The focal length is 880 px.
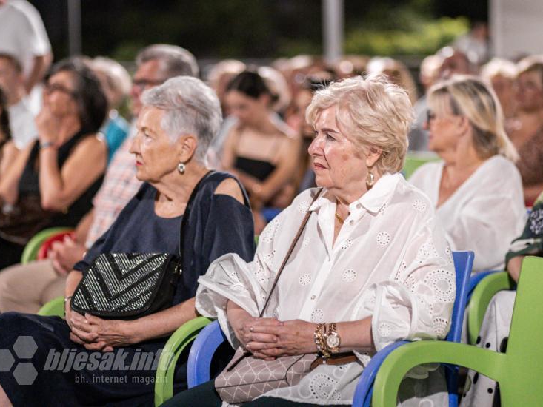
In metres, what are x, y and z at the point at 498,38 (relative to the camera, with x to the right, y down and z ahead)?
(2.04, -1.49, 7.94)

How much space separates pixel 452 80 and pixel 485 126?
10.6 inches

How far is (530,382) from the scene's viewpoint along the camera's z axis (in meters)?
2.57

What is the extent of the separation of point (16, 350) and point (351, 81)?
1.49 metres

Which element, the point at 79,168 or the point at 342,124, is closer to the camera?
the point at 342,124

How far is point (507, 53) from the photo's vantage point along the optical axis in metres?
7.98

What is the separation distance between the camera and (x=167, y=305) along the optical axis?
3124 mm

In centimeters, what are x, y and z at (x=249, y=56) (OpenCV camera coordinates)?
(-55, -363, 2170)

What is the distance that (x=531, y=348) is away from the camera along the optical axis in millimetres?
2569

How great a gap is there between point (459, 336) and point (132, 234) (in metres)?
1.34

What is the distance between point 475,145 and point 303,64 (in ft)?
16.6

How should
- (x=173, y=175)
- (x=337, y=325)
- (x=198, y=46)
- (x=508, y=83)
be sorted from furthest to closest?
(x=198, y=46) → (x=508, y=83) → (x=173, y=175) → (x=337, y=325)

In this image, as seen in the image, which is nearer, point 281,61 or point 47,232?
point 47,232

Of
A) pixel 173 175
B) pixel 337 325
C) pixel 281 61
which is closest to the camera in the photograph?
pixel 337 325

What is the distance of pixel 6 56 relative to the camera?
256 inches

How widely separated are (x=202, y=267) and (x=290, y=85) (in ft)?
18.3

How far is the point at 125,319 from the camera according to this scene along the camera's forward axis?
3.09 m

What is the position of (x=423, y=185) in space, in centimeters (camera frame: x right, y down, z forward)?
(71, -9, 413)

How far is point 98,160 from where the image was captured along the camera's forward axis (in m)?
4.73

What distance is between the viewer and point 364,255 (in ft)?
8.98

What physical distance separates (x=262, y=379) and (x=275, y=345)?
0.12m

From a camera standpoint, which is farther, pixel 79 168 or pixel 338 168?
pixel 79 168

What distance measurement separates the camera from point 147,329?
307 cm
